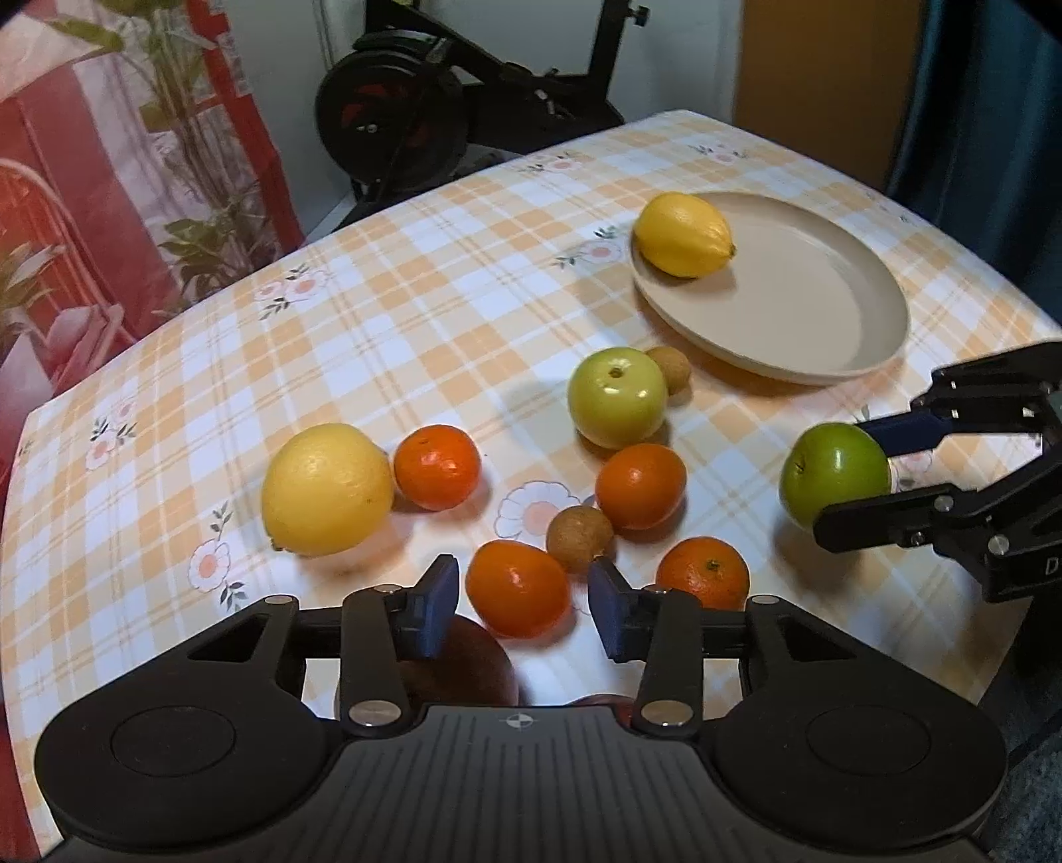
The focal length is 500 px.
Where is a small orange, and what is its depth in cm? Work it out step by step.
Location: (639, 490)
Opposite edges: (616, 453), (667, 517)
Apparent size = sqrt((667 - 616)^2 + (517 - 453)^2) = 82 px
Actual size: about 3.4 cm
Distance = focal length * actual size / apparent size = 500 * 3.4 / 82 = 20.7 cm
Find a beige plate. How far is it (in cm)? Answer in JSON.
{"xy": [805, 307], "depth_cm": 28.0}
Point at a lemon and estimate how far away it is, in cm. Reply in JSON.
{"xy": [326, 490], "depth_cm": 19.2}
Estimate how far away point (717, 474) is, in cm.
22.7
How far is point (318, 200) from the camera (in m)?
1.34
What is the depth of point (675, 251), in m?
0.27
